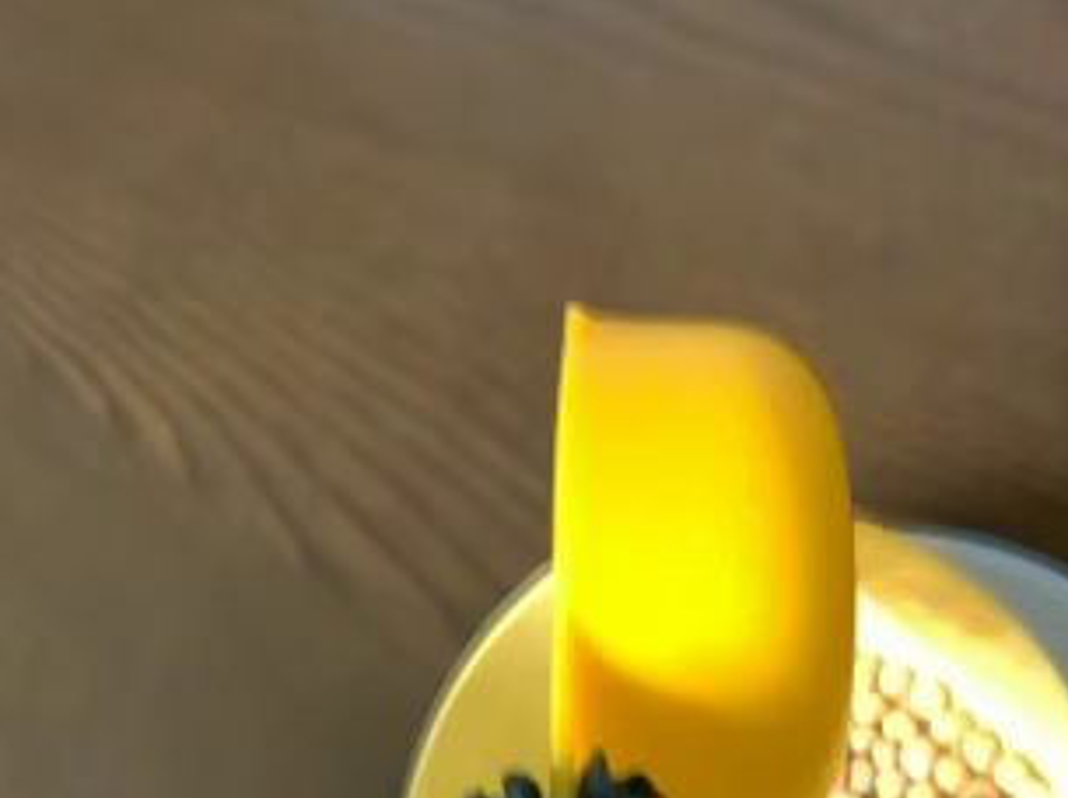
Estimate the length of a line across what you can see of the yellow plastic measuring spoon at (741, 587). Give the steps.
True span ≈ 2.9 cm
Edge pixels: (556, 584), (851, 589)
Span in the image = √((851 - 556)² + (589 - 584)²) = 295 px
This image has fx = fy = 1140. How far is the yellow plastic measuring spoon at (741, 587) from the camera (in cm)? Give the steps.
Depth = focal length · true span / span in the image = 1140 · 2.9 / 295 = 11.2 cm
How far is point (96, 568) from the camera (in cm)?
41.0
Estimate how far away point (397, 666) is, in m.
0.324
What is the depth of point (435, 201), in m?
0.393
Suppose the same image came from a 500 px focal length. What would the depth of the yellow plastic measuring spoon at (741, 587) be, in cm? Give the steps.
Depth = focal length · true span / span in the image = 500 · 2.9 / 295 = 4.9 cm
